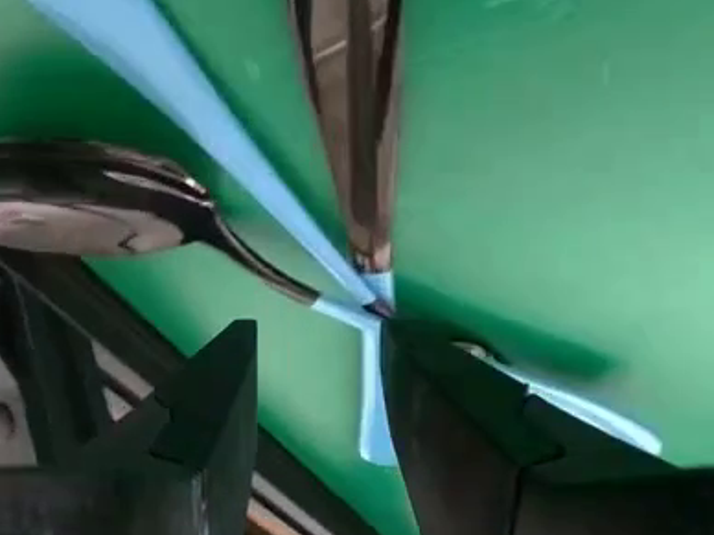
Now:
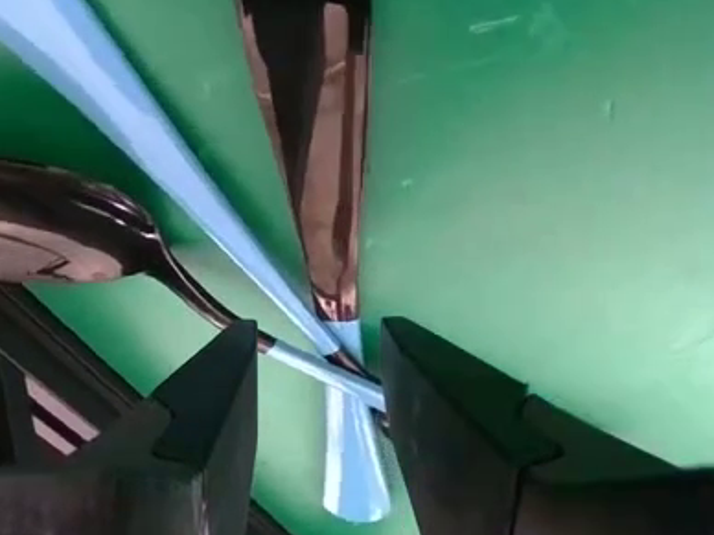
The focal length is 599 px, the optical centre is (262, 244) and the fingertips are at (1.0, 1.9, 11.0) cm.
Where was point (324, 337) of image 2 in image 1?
[362, 289]
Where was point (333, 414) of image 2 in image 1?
[369, 358]
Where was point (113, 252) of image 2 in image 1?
[173, 223]
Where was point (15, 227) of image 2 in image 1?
[88, 206]
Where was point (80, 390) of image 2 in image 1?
[134, 352]
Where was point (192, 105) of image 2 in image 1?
[241, 85]
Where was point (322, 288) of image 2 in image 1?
[359, 246]
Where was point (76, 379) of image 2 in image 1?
[130, 342]
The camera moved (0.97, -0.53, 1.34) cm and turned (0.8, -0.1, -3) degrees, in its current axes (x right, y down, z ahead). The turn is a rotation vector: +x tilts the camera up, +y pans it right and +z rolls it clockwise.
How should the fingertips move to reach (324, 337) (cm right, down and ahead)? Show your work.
In image 1: (362, 289)
Lens distortion: small
With the camera's turn undone = (362, 289) rotated by (-0.8, 0.1, 3) degrees = (360, 303)
Parallax in x = 360 - 324 = 36 px
Pixels from centre = 360 - 262 = 98 px
Depth = (focal length × move right - pixels from centre × move ahead) / parallax = (599 × 0.97 - 98 × 1.34) / 36 = (581.03 - 131.32) / 36 = 449.71 / 36 = 12.5 cm
Right of the camera = (x - centre x) × depth / focal length = (324 - 262) × 12.5 / 599 = 1.3 cm
Down from the camera = (y - centre y) × depth / focal length = (337 - 244) × 12.5 / 599 = 1.9 cm
From the fingertips = (right, down, depth) - fingertips = (1.3, 1.9, 12.5) - (1.0, 1.9, 11.0) = (0.3, 0.0, 1.5) cm
Would the fingertips close on that exact spot? maybe
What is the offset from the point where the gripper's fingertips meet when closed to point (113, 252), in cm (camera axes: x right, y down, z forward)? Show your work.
In image 1: (173, 223)
Lens distortion: small
With the camera's turn undone = (173, 223) rotated by (-0.8, 0.1, 3) degrees = (175, 227)
Parallax in x = 175 - 113 = 62 px
Pixels from centre = 175 - 262 = -87 px
Depth = (focal length × move right - pixels from centre × move ahead) / parallax = (599 × 0.97 - (-87) × 1.34) / 62 = (581.03 - (-116.58)) / 62 = 697.61 / 62 = 11.3 cm
Right of the camera = (x - centre x) × depth / focal length = (113 - 262) × 11.3 / 599 = -2.8 cm
Down from the camera = (y - centre y) × depth / focal length = (252 - 244) × 11.3 / 599 = 0.2 cm
From the fingertips = (right, down, depth) - fingertips = (-2.8, 0.2, 11.3) - (1.0, 1.9, 11.0) = (-3.8, -1.7, 0.3) cm
Would the fingertips close on that exact spot? maybe
